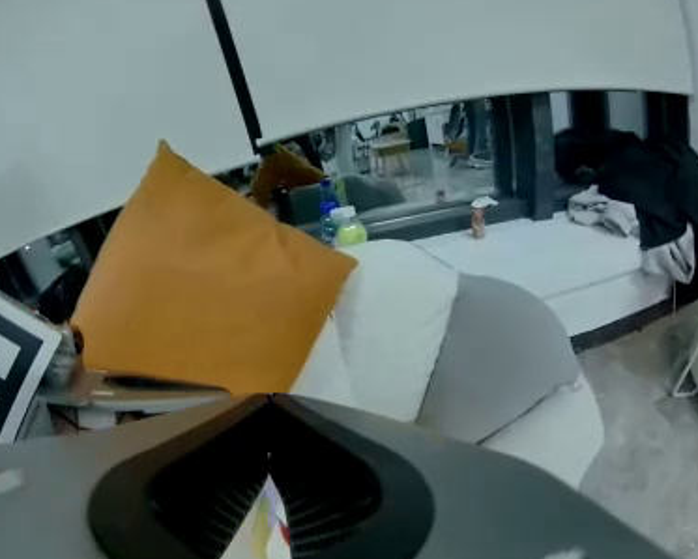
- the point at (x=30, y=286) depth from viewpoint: 1037 millimetres.
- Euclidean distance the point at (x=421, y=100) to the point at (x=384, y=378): 652 millimetres.
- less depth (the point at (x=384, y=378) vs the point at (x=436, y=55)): The point at (x=384, y=378).
